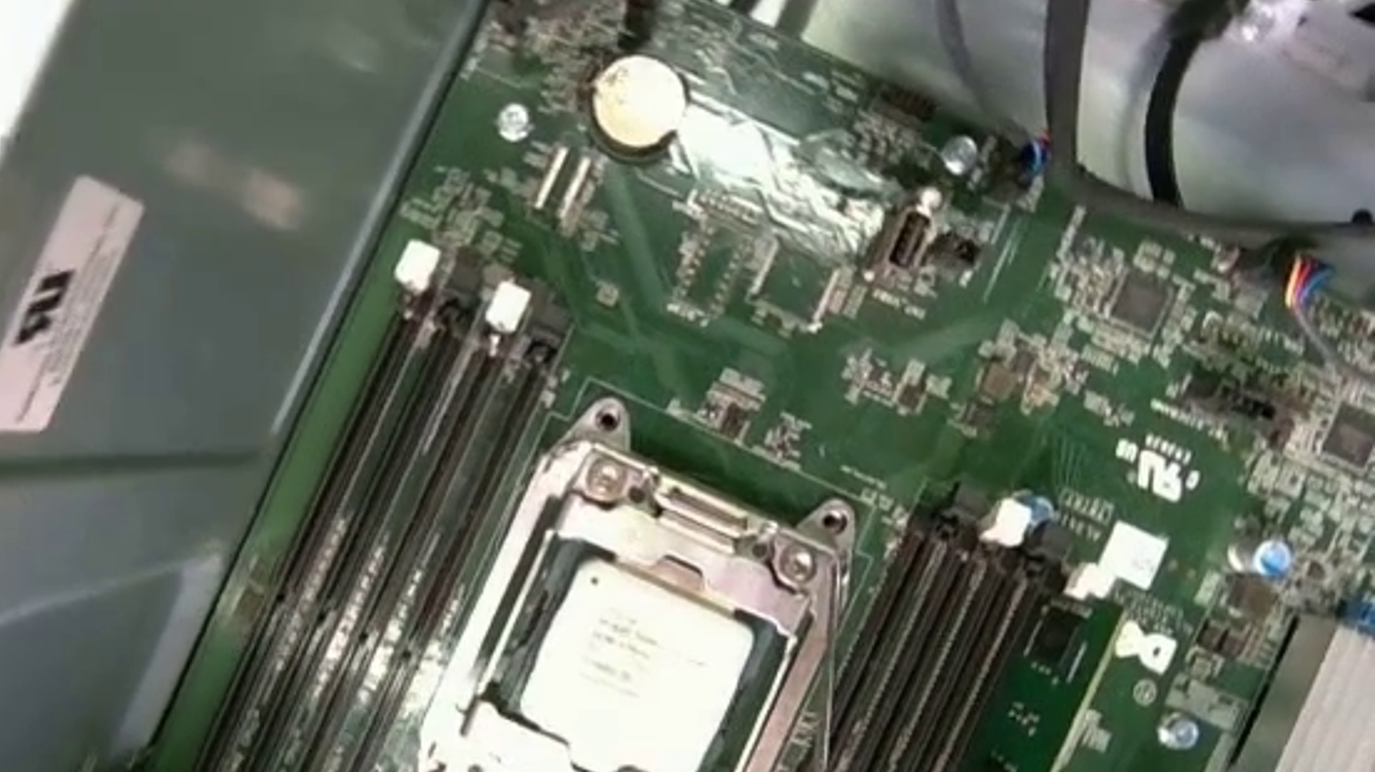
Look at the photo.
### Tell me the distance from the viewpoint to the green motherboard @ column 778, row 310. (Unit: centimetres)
22

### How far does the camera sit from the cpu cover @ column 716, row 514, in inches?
8

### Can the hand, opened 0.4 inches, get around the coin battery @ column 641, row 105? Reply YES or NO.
NO

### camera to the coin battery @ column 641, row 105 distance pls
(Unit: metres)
0.22

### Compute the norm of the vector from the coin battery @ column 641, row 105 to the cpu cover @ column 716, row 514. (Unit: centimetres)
9

